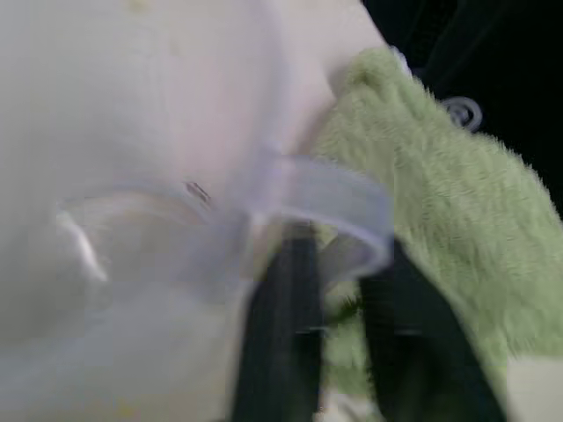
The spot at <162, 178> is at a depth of 6.5 inches.
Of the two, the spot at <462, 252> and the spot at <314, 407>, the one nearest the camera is the spot at <314, 407>.
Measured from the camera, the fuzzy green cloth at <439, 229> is 5.6 inches away.
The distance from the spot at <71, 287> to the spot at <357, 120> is 5.4 inches.
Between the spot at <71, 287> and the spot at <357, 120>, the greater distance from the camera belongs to the spot at <357, 120>.
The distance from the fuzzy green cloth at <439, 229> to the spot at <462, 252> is 0.5 inches.
